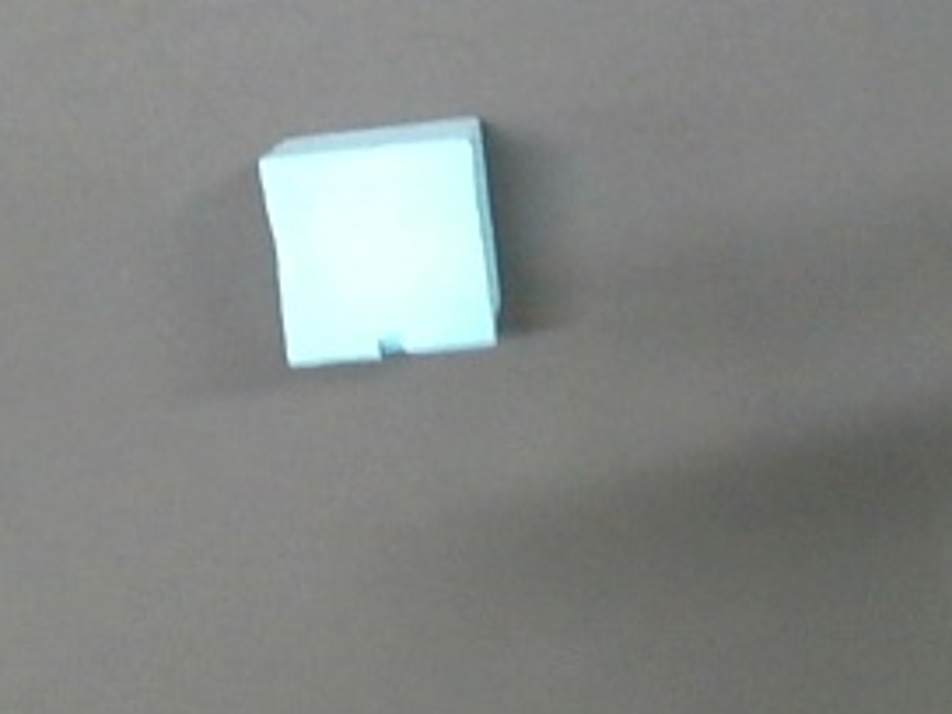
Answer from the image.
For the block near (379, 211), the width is 2.4 in.
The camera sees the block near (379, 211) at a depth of 14.6 in.
